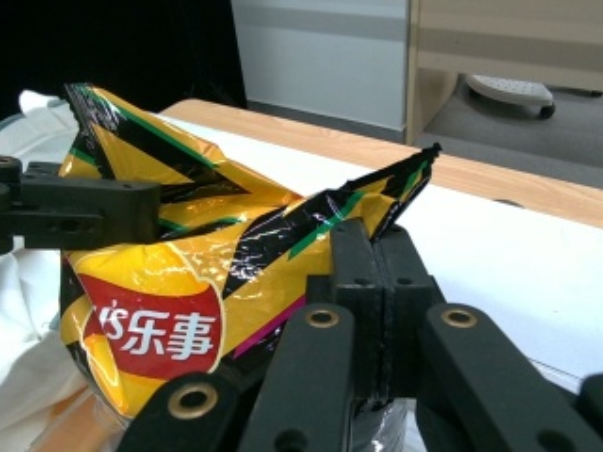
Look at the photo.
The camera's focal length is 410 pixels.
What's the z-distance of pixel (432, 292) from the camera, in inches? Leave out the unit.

3.1

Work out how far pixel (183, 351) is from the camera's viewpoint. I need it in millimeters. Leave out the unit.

118

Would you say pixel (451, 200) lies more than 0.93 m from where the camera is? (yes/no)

no

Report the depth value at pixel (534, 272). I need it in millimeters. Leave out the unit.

320

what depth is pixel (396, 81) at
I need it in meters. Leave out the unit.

1.470

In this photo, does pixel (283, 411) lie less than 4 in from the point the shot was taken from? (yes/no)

yes

